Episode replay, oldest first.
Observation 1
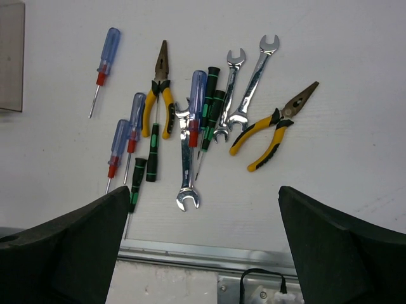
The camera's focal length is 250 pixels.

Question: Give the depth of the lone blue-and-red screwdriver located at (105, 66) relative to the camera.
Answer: 16.9 in

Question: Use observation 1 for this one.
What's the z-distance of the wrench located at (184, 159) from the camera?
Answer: 15.8 in

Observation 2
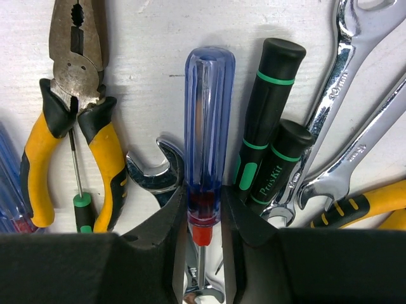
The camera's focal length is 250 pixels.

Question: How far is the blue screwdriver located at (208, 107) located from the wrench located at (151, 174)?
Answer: 2.3 in

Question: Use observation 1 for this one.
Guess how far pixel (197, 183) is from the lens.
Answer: 15.8 in

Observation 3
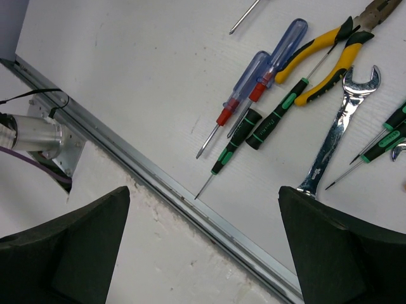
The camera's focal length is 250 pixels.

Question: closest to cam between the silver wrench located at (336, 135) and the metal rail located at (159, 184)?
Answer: The silver wrench

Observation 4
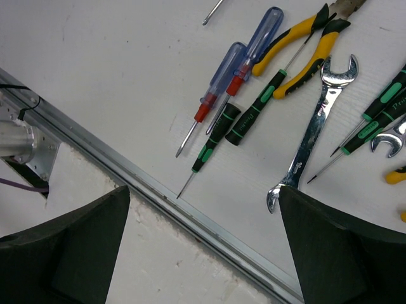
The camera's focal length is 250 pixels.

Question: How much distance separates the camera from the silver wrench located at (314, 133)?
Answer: 10.3 in

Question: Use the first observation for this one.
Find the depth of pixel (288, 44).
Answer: 14.4 in

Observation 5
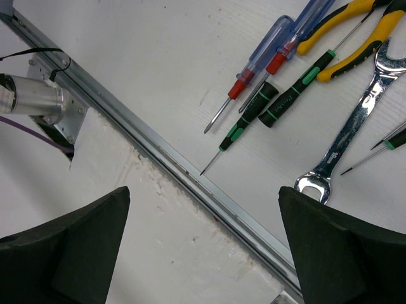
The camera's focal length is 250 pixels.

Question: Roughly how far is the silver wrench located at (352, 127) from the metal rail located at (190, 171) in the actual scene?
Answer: 8.0 in

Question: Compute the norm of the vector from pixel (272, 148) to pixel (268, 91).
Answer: 2.6 in

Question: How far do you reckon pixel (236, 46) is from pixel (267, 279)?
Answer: 11.2 in

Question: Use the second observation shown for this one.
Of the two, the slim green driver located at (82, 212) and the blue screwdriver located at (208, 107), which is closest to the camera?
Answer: The blue screwdriver

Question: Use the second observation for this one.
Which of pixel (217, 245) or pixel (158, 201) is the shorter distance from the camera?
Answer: Pixel (158, 201)

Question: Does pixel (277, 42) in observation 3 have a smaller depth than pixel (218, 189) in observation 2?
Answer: No

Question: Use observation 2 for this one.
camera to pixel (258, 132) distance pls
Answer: 4.7 in

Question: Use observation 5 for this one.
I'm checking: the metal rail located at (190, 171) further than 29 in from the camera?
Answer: No

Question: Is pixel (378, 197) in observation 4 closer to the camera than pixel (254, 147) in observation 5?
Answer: Yes

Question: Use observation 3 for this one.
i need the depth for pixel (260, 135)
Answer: 11.6 in

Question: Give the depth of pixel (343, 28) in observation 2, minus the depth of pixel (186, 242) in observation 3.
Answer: -9.9 in

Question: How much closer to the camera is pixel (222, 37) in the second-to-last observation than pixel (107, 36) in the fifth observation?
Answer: 4.1 in

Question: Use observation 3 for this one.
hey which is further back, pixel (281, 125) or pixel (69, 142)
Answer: Pixel (69, 142)

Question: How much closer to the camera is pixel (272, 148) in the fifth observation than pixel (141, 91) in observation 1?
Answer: 5.4 in

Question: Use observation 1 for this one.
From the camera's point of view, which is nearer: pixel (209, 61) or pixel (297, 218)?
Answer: Pixel (297, 218)

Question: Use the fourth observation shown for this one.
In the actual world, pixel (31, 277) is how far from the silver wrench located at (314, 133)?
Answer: 10.2 in

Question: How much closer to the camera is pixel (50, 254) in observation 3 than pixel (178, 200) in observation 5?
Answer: 11.1 in

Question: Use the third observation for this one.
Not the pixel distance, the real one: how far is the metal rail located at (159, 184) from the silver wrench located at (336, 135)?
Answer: 9.9 in

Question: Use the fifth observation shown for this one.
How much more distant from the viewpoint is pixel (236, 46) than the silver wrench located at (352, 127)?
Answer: 2.2 in

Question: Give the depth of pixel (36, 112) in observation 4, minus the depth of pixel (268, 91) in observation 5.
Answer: 7.6 in

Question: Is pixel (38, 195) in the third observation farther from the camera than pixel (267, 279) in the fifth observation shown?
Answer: Yes

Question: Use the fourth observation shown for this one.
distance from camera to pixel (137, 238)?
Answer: 14.7 in

